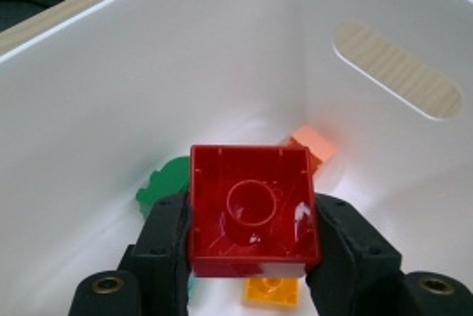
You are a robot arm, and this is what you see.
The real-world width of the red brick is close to 3 centimeters.
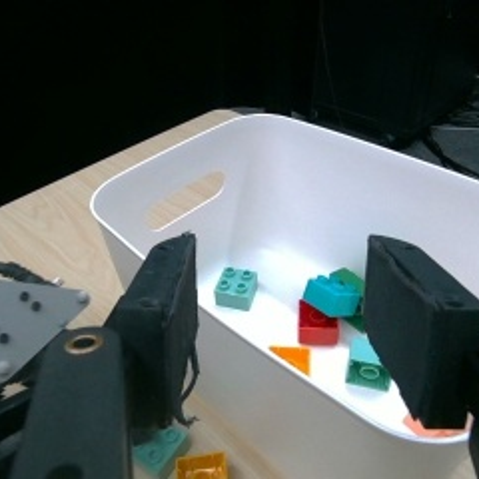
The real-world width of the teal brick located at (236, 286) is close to 3 centimeters.
